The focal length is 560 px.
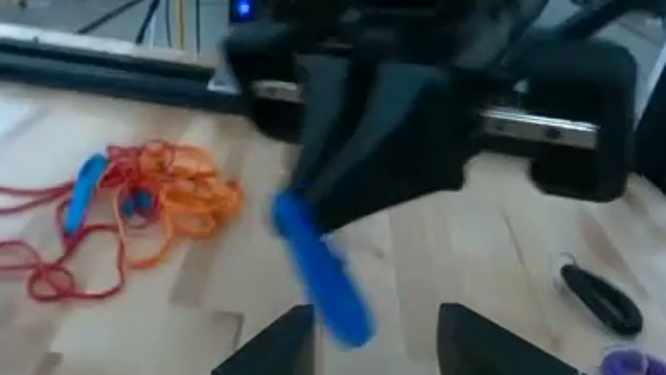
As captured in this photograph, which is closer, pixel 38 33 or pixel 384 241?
pixel 384 241

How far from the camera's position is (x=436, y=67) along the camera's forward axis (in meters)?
0.21

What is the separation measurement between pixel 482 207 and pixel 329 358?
0.22 meters

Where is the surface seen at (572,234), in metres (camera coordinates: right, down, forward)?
(0.186, 0.037, 0.431)

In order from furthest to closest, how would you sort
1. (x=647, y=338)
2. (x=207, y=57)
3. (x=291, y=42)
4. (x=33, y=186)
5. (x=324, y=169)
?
(x=207, y=57) > (x=33, y=186) > (x=647, y=338) > (x=291, y=42) > (x=324, y=169)

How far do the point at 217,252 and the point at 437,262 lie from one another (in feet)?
0.47

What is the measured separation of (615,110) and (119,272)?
0.26m

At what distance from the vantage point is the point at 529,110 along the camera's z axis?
211 millimetres

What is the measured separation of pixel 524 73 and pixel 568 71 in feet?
0.05

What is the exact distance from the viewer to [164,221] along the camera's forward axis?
0.35 meters

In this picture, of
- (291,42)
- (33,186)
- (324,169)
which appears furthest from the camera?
(33,186)

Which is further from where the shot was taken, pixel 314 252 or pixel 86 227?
pixel 86 227

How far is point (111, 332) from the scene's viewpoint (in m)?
0.27

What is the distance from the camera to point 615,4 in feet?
1.62

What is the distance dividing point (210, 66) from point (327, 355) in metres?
0.41

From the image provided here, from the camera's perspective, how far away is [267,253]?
349mm

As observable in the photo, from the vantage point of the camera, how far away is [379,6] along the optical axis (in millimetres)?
243

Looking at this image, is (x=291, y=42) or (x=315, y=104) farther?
(x=291, y=42)

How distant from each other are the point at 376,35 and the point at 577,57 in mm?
85

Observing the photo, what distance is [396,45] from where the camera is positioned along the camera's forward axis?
0.756 feet

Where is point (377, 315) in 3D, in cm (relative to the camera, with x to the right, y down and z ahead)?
(2.5, 7.3, 31.2)

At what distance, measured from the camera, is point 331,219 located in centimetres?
20.9

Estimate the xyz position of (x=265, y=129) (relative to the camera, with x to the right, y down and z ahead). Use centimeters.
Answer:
(-3.7, -3.1, 31.1)
